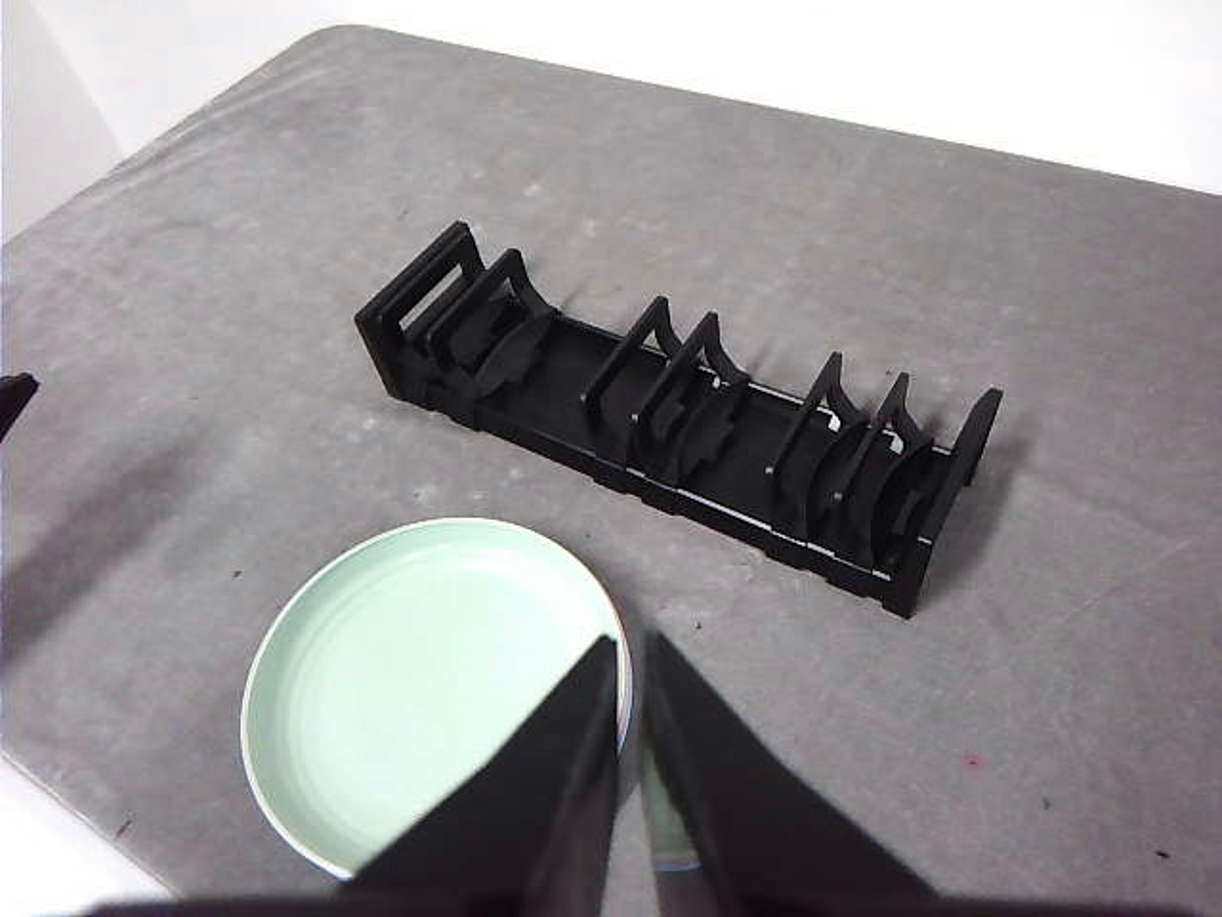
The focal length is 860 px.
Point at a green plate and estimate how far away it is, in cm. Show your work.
Position in the image: (401, 667)
Edges: (245, 763), (602, 589)
Size in pixels = sqrt((602 - 245)^2 + (763 - 589)^2) = 397 px
Actual size ≈ 21.1 cm
Depth = focal length * actual size / size in pixels = 860 * 21.1 / 397 = 45.7 cm
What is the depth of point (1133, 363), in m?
0.596
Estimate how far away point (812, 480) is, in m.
0.527
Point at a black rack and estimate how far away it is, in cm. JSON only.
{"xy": [842, 491], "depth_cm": 46.6}
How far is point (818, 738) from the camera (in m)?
0.459
